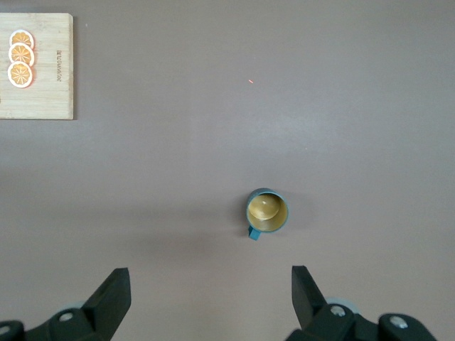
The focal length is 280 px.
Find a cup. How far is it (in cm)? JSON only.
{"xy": [267, 211], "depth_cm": 61.8}
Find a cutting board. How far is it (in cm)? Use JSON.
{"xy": [46, 99], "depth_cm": 62.3}
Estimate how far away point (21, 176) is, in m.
0.650
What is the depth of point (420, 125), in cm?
60.5
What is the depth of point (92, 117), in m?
0.637
